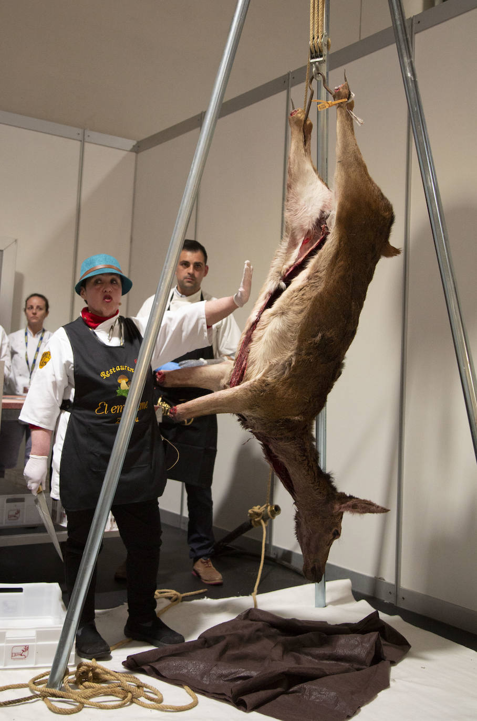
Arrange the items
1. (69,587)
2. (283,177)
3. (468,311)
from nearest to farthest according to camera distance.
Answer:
(69,587) < (468,311) < (283,177)

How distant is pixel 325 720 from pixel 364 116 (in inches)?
130

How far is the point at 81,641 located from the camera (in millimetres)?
2729

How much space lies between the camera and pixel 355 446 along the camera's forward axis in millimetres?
3875

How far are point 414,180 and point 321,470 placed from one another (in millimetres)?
1917

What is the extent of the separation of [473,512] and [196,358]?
1.87 meters

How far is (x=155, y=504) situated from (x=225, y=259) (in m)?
2.56

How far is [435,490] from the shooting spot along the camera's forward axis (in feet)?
11.3

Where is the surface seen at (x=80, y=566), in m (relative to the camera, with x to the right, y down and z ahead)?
(-0.54, 0.71, 2.20)

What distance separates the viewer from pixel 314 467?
2543 mm

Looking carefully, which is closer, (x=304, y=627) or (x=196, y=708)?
(x=196, y=708)

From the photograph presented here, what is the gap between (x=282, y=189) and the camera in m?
4.49

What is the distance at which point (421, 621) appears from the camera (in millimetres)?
3361

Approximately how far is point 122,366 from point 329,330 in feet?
3.11

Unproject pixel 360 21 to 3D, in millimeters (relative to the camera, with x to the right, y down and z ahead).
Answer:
(1188, -3318, 6250)

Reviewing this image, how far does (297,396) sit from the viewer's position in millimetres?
2305

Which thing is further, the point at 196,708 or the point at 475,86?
the point at 475,86

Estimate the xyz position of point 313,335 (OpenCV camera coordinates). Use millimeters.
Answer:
(266, -89, 2273)

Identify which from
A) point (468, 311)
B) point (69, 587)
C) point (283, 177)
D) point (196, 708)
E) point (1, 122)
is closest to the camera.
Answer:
point (196, 708)

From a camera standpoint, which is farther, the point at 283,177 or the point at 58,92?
the point at 58,92

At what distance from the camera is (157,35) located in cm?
634

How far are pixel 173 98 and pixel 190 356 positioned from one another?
375 centimetres

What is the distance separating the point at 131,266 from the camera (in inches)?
249
